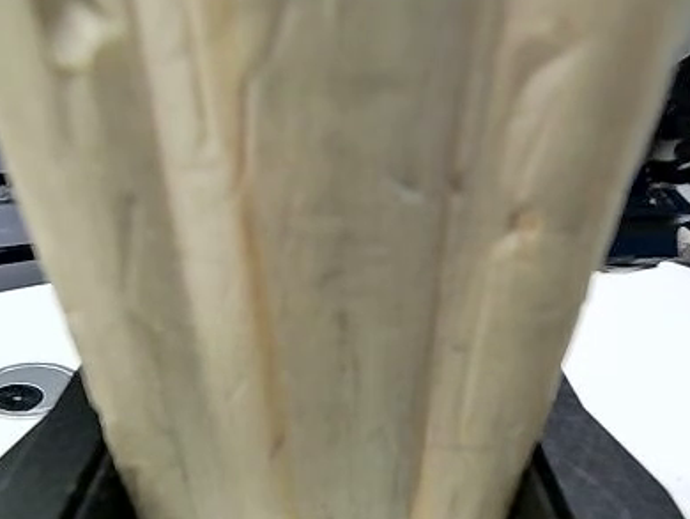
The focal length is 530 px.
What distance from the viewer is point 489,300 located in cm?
5.0

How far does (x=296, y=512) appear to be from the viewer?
59mm

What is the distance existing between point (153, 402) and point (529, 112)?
0.146 ft

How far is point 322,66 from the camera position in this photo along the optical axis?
0.133 feet

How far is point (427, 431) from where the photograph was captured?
5.5cm

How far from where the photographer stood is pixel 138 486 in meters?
0.06

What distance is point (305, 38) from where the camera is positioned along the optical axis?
40mm

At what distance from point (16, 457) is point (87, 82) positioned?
42 millimetres

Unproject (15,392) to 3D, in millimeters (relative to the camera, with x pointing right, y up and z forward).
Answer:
(-198, -80, 317)

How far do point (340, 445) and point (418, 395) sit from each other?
0.39 inches

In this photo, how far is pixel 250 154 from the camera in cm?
4.3

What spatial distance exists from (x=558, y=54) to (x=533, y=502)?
0.04 m

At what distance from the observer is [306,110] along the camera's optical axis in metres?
0.04

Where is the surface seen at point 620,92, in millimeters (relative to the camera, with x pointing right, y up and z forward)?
(21, 13, 43)

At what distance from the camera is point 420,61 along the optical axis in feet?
0.14

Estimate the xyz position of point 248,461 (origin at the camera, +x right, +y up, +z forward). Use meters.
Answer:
(-0.010, -0.022, 0.057)

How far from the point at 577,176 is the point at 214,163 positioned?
0.03 meters
